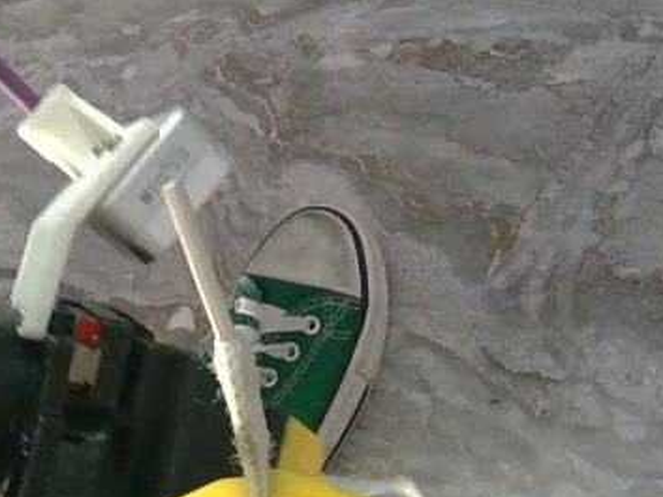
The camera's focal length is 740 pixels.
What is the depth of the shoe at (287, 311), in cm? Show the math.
Real size ≈ 8.8 cm
Opposite edges: (236, 283), (380, 363)
Size in pixels = sqrt((380 - 236)^2 + (363 - 283)^2) = 165 px
Distance = focal length * real size / size in pixels = 740 * 8.8 / 165 = 39.5 cm
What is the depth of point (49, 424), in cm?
17.8
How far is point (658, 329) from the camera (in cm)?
32.4
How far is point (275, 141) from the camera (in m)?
0.516
